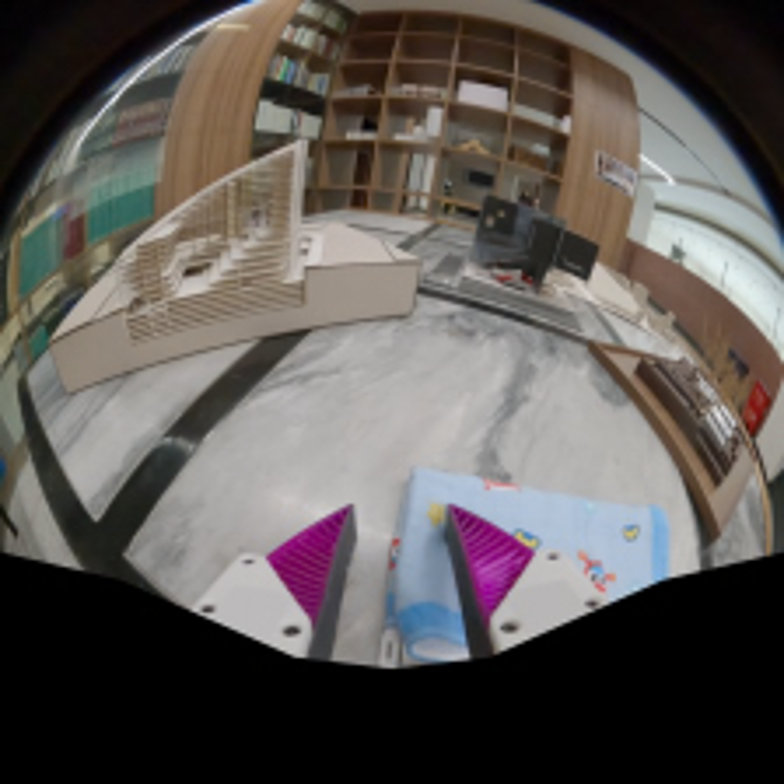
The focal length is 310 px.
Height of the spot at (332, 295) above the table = 4.5cm
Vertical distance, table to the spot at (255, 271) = 9.0cm
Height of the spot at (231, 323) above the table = 3.0cm
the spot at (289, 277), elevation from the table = 7.6cm
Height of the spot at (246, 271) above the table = 9.1cm
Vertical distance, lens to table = 19.6cm
